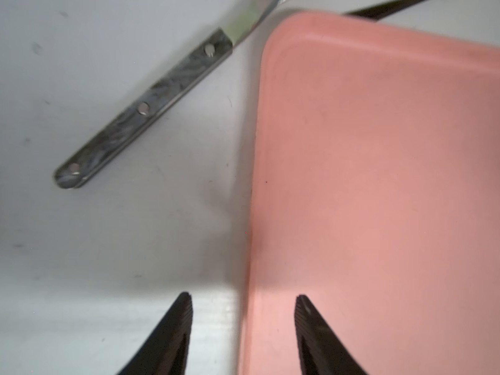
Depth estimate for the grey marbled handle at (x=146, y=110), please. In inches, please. ~4.4 inches
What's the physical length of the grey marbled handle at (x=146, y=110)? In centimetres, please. ~11.6 centimetres
